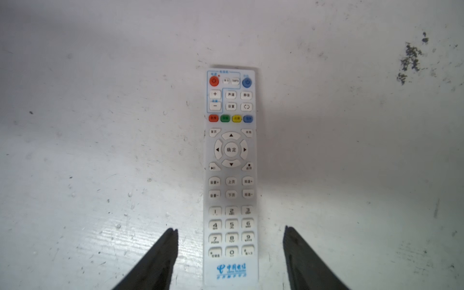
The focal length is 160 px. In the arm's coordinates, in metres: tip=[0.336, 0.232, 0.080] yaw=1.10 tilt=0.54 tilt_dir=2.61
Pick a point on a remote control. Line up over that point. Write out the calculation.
Remote control: at (229, 196)
Where the gripper would land: (227, 208)
Error right in the image ≈ 0.002 m
Error up in the image ≈ 0.009 m
Image right, in the arm's axes = (cos(yaw), sin(yaw)) = (cos(1.10), sin(1.10)) = (0.454, 0.891)
Image up, in the arm's axes = (-sin(yaw), cos(yaw)) = (-0.891, 0.454)
Move = error right * image right + error up * image up = 0.002 * (0.454, 0.891) + 0.009 * (-0.891, 0.454) = (-0.007, 0.006) m
Target = tip + move = (0.336, 0.232) + (-0.007, 0.006) = (0.329, 0.238) m
Distance to move = sqrt((-0.007)^2 + 0.006^2) = 0.009 m
Already lined up (within 0.02 m)? 0.009 < 0.02, so yes
